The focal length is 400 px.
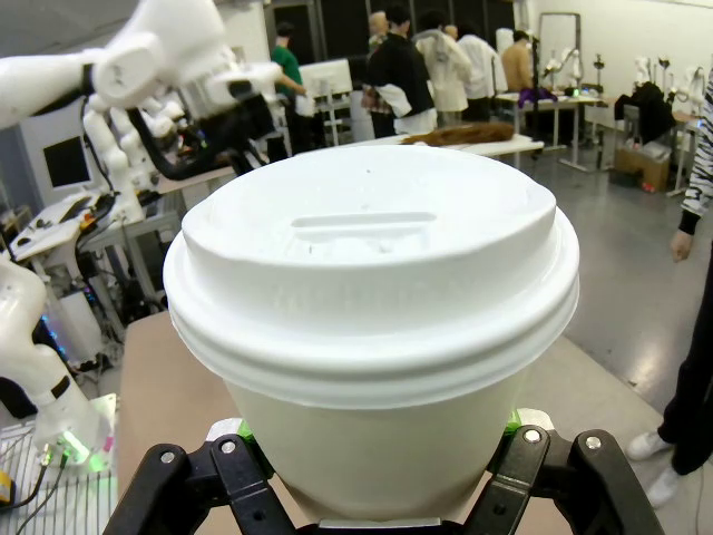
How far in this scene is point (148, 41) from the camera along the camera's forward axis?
0.359 metres

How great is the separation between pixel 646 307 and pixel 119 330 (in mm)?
3211

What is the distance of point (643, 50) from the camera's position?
11.452 ft

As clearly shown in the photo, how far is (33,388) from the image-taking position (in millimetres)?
585

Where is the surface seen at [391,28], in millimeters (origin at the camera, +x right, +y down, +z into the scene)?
(262, -1868, 2652)

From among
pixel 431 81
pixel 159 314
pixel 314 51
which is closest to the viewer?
pixel 159 314

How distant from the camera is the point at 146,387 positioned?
0.685m

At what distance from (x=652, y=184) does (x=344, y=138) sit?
3.662m

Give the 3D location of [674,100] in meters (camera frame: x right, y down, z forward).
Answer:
(3.416, -1.887, 3.069)

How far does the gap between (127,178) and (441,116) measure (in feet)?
8.350

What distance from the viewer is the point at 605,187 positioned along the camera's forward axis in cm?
356.8

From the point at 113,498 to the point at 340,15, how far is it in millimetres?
6128

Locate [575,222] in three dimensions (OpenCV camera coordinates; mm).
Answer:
(1801, -446, 2988)

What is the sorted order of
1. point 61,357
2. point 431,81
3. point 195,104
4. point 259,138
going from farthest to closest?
1. point 431,81
2. point 61,357
3. point 259,138
4. point 195,104

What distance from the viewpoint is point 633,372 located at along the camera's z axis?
5.226 feet

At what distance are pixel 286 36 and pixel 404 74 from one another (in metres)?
1.799

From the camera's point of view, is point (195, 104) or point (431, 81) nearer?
point (195, 104)

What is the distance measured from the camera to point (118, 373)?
211.4 cm

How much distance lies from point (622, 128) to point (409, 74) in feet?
8.990

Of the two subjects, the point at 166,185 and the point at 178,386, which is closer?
the point at 178,386

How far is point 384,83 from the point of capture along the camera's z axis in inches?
108.01

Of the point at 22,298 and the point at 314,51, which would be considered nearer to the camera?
the point at 22,298

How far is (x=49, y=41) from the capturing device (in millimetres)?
3666
